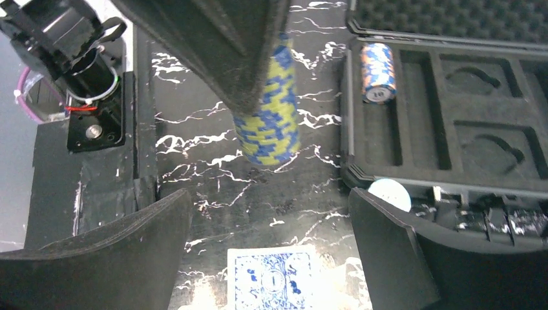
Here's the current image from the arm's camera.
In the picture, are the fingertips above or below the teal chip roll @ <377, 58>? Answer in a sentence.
The fingertips appear below the teal chip roll @ <377, 58> in the picture.
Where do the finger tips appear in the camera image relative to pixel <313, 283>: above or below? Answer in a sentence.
In the camera image, the finger tips are above pixel <313, 283>.
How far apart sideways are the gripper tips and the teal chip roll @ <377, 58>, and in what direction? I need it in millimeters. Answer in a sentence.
The left-right offset of the teal chip roll @ <377, 58> with respect to the end effector is 131 mm to the right.
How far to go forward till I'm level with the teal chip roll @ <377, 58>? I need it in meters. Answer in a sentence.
The axial distance from the jaws to the teal chip roll @ <377, 58> is 0.229 m.
